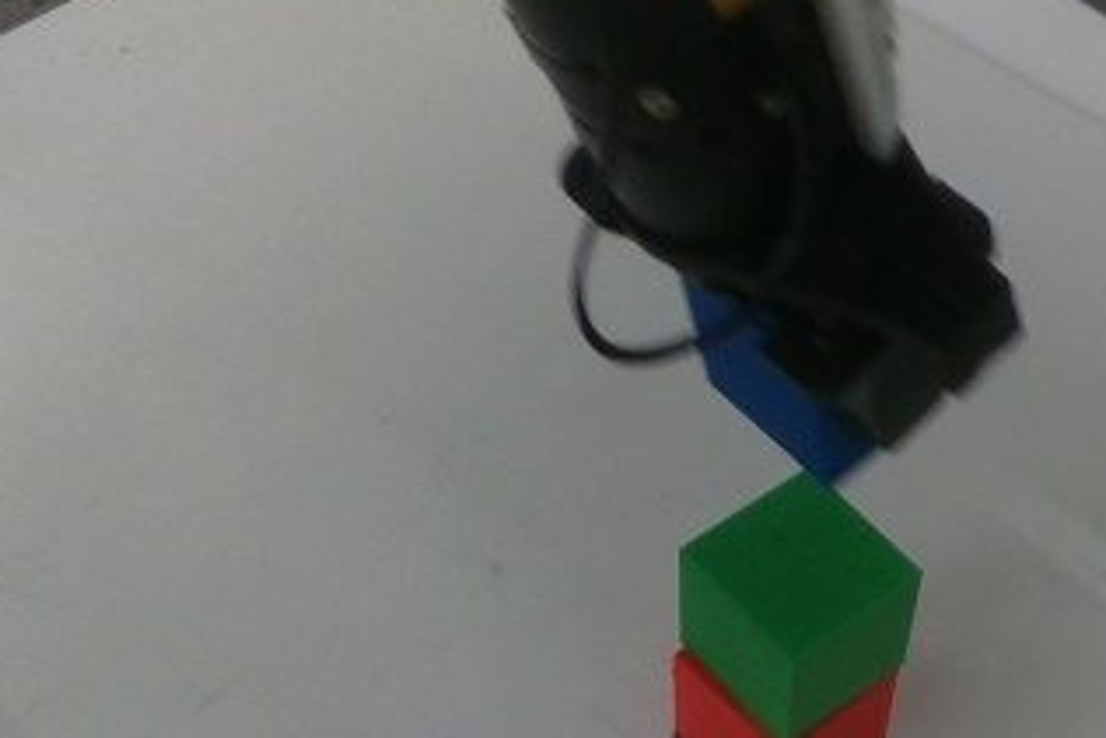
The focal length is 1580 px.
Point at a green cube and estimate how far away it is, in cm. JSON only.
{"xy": [803, 585], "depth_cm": 43.7}
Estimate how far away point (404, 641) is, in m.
0.544
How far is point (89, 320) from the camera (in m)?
0.623
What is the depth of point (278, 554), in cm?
56.3
